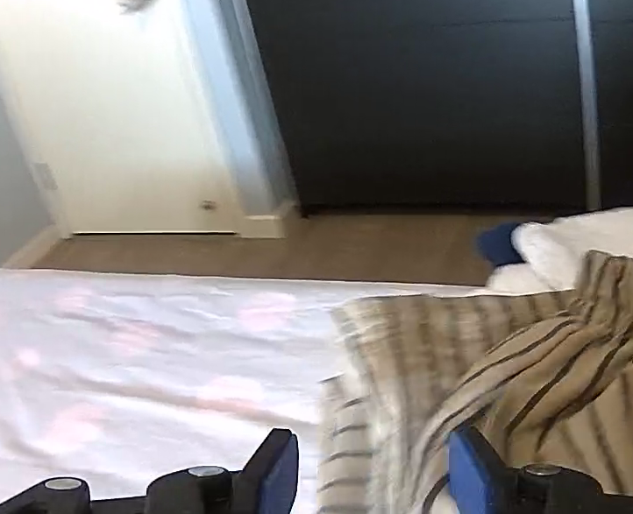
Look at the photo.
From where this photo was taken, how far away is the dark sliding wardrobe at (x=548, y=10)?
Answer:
Approx. 116.9 cm.
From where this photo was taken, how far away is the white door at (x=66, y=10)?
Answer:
Approx. 157.6 cm.
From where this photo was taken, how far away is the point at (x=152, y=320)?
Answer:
Approx. 75.5 cm.
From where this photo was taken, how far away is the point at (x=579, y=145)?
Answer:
Approx. 130.1 cm.
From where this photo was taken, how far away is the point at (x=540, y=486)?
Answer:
Approx. 9.4 cm.
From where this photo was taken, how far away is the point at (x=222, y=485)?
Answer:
Approx. 9.9 cm.
